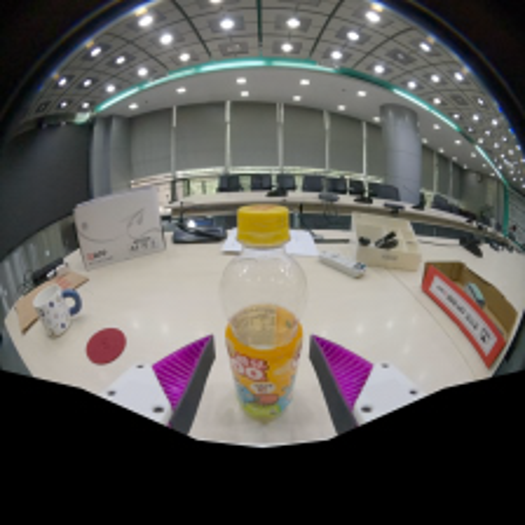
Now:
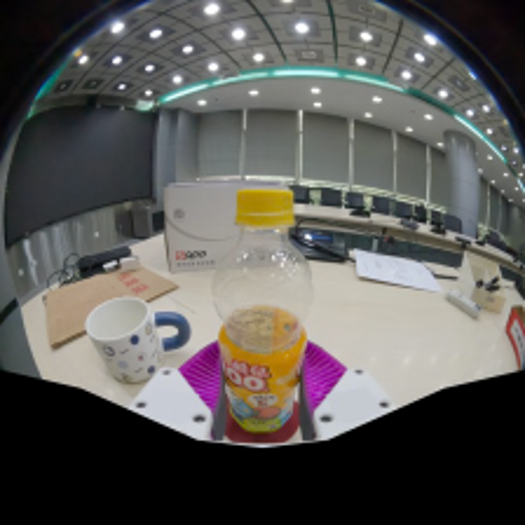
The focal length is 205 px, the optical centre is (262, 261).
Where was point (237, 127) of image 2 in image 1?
[168, 125]
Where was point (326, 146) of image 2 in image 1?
[255, 133]
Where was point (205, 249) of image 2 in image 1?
[105, 249]
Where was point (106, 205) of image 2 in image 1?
[53, 222]
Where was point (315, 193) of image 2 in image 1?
[244, 179]
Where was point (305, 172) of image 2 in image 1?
[235, 160]
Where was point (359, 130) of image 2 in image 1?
[289, 113]
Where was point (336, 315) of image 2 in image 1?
[182, 283]
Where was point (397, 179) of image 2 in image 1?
[329, 156]
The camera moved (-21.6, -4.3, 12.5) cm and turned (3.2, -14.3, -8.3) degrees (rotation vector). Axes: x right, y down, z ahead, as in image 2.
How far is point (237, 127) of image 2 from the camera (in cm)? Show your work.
In image 1: (168, 125)
Lens distortion: too large to triangulate
Estimated depth ≈ 435.9 cm
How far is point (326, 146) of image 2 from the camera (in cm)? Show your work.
In image 1: (255, 133)
Lens distortion: too large to triangulate
Estimated depth ≈ 435.6 cm
